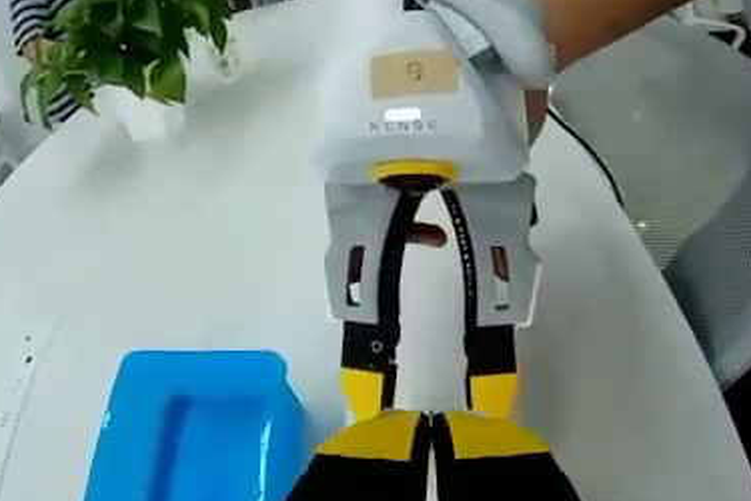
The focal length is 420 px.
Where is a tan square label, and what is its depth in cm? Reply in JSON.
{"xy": [427, 69], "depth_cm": 11.5}
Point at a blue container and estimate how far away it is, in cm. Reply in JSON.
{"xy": [201, 443], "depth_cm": 21.8}
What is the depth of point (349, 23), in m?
1.019
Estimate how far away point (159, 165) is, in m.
0.525
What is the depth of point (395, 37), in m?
0.119
